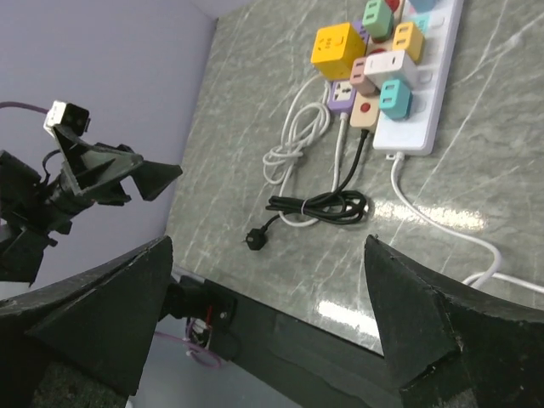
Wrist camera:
- Would a gripper nudging the pink block at pixel (359, 81) straight to the image's closest side edge push it left or right?
- Right.
- Suppose another picture is butted against this photo's right edge. Is the pink block at pixel (359, 81) nearer that shared border than the opposite edge?
- Yes.
- To grab the white power strip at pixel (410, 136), should the gripper head left or right in the camera's view?
- Right.
- Nudging the white power strip sideways with fingers on its left side in the camera's view: away from the gripper or toward the gripper?
- Away from the gripper.
